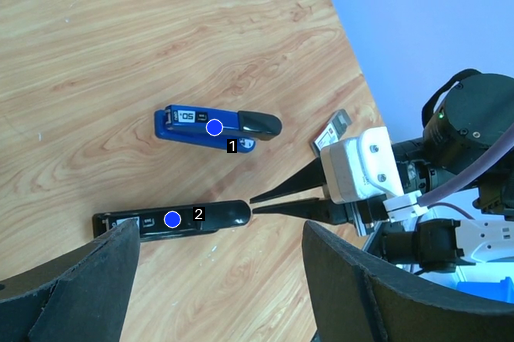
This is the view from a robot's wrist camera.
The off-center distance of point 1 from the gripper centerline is 9 mm left.
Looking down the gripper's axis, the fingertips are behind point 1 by 206 mm.
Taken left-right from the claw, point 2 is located 47 mm left.
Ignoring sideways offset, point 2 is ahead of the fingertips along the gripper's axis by 93 mm.
